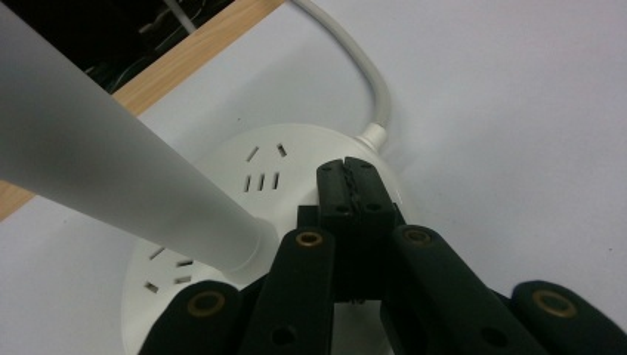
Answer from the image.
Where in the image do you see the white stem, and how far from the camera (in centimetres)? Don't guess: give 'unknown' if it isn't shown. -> (110, 169), 6.2 cm
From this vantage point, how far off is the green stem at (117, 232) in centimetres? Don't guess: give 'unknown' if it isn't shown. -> unknown
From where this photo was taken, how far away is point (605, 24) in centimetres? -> Approximately 14.4 cm
